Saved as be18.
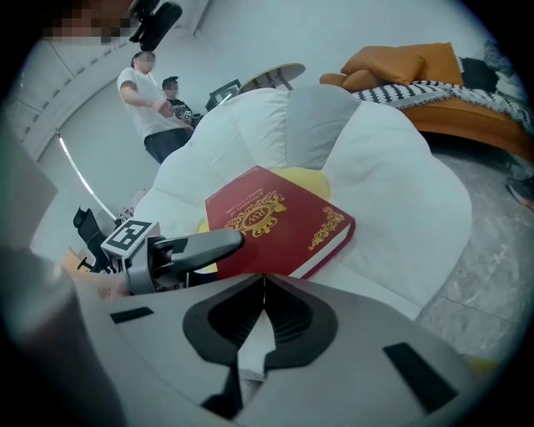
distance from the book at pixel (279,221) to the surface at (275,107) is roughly 0.435 m
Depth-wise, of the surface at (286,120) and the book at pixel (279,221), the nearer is the book at pixel (279,221).
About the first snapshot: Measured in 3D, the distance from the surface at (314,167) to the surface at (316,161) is 0.021 m.
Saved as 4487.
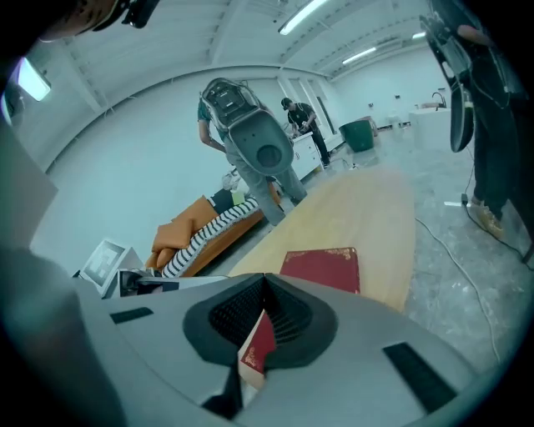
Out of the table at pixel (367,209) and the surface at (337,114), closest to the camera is the table at pixel (367,209).
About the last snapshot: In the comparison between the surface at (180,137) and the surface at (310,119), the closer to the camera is the surface at (180,137).
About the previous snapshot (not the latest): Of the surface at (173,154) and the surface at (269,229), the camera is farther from the surface at (173,154).
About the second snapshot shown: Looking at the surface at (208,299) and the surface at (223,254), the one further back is the surface at (223,254).
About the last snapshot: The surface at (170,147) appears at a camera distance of 1.365 m.
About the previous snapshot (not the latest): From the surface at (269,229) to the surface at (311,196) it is 0.069 m.
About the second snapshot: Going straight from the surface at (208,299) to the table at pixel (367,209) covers 0.480 m.
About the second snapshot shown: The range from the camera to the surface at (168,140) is 1.332 m.
